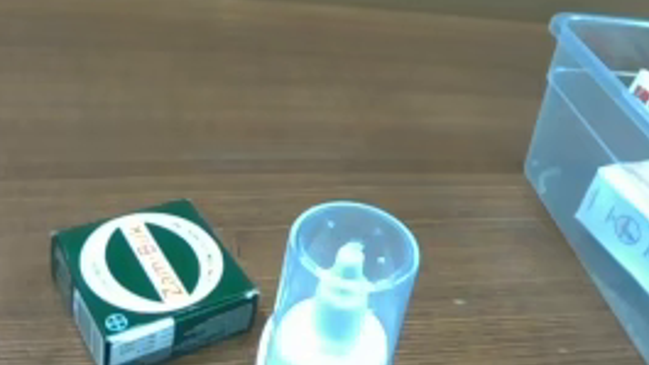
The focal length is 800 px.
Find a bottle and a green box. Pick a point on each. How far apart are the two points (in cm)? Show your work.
Bottle: at (348, 270), depth ≈ 17.7 cm
Green box: at (160, 290), depth ≈ 31.0 cm
Offset across the image ≈ 8.7 cm
Depth offset = 31.0 - 17.7 = 13.3 cm
Distance = √(offset across the image² + depth offset²) = √(8.7² + 13.3²) = 15.9 cm
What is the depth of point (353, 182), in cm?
44.2
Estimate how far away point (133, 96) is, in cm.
47.1
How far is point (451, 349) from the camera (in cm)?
34.8
